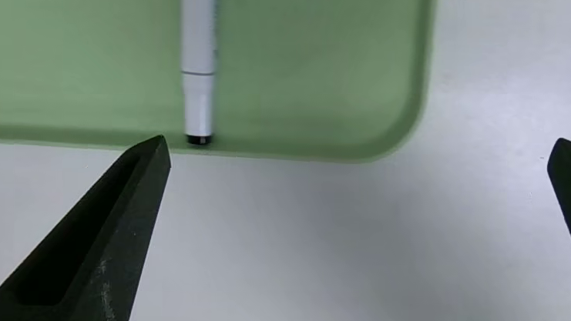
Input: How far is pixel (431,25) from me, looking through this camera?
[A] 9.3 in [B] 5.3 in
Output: [A] 9.3 in
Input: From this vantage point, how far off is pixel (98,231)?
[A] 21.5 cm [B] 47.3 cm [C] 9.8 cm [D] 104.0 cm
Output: [C] 9.8 cm
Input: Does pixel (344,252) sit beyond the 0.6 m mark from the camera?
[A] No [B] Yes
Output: [A] No
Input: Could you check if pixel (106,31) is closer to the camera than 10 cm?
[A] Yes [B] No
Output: [B] No
